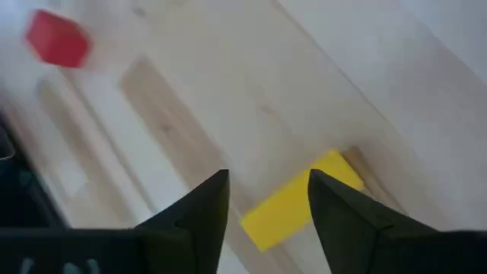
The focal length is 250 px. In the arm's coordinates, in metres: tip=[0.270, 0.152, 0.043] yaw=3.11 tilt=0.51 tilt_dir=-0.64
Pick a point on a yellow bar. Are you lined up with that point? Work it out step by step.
Yellow bar: at (300, 201)
Where the gripper would land: (297, 162)
Offset right in the image ≈ 0.006 m
Offset up in the image ≈ -0.020 m
Image right, in the arm's axes = (cos(yaw), sin(yaw)) = (cos(3.11), sin(3.11)) = (-1.000, 0.032)
Image up, in the arm's axes = (-sin(yaw), cos(yaw)) = (-0.032, -1.000)
Move = offset right × image right + offset up × image up = 0.006 × (-1.000, 0.032) + (-0.020) × (-0.032, -1.000) = (-0.005, 0.020) m
Goal = tip + move = (0.270, 0.152) + (-0.005, 0.020) = (0.265, 0.172) m
Distance to move = √((-0.005)² + 0.020²) = 0.021 m
Lined up (within 0.02 m)? 0.021 ≥ 0.02, so no
